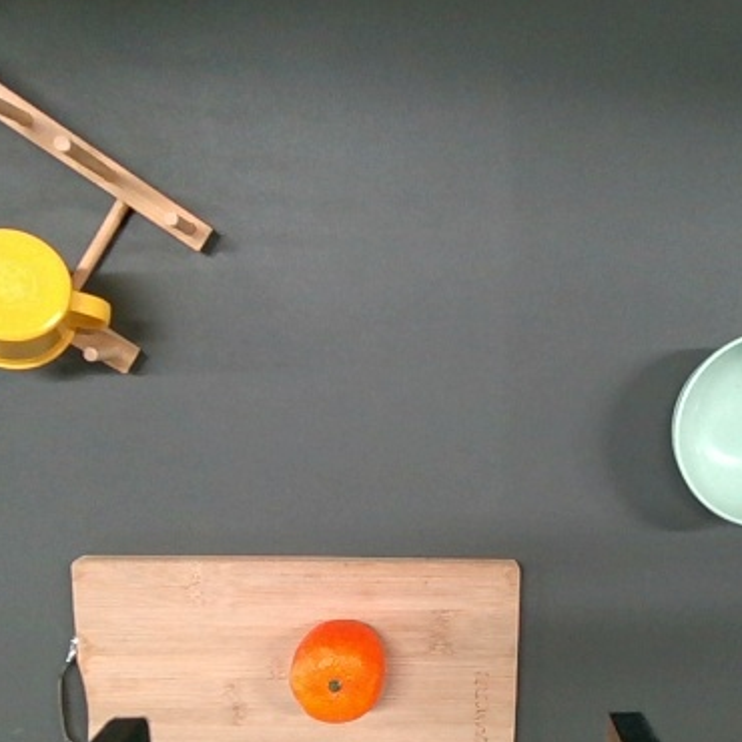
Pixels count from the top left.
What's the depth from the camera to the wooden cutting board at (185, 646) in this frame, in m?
Roughly 0.586 m.
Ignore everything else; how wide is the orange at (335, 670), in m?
Roughly 0.067 m.
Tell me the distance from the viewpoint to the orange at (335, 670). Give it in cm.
Roughly 53.0 cm.
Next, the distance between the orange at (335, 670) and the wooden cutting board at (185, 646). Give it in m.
Roughly 0.133 m.
